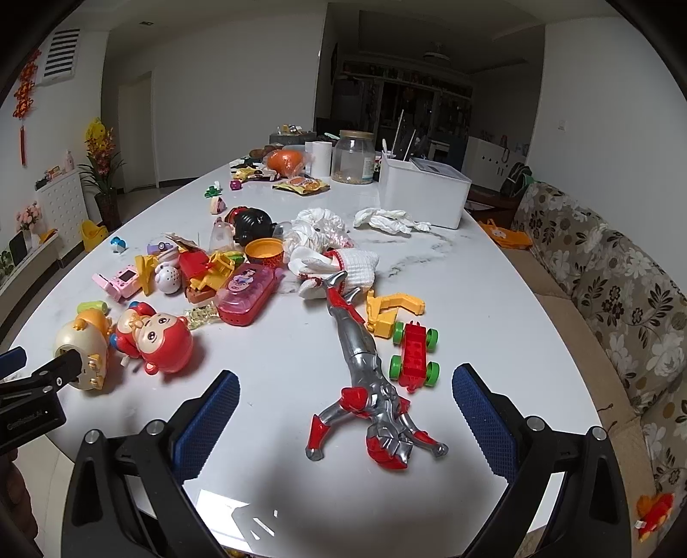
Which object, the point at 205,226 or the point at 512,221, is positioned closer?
the point at 205,226

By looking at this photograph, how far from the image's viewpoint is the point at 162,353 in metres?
0.159

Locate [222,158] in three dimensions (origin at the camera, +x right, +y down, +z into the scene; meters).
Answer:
(-1.612, -1.827, 2.838)

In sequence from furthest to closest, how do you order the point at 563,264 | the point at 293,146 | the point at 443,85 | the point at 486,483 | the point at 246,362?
the point at 443,85
the point at 563,264
the point at 293,146
the point at 246,362
the point at 486,483

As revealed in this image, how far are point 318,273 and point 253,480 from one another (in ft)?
0.632

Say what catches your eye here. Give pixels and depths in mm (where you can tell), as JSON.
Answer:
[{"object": "snack wrapper", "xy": [300, 184], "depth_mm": 564}, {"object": "glass jar", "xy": [353, 156]}, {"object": "white box", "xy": [423, 193], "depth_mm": 438}, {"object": "red car", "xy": [414, 354], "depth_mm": 208}, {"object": "flowered sofa", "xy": [622, 300]}, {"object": "white marble table", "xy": [451, 300], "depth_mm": 301}]

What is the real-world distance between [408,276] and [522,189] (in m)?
1.897

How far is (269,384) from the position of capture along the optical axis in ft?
0.638

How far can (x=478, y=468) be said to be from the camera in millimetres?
147

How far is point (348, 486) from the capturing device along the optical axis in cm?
13.9

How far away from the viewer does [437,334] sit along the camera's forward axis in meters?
0.230

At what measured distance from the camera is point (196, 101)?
89.68 inches

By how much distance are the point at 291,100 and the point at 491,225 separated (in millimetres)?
2619

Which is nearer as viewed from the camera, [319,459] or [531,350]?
[319,459]

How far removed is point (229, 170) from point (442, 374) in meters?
0.860

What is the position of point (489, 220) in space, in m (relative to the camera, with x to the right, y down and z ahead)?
(1.059, -0.567, 1.678)

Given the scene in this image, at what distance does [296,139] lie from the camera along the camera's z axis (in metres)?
0.886

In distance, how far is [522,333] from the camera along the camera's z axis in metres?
0.264
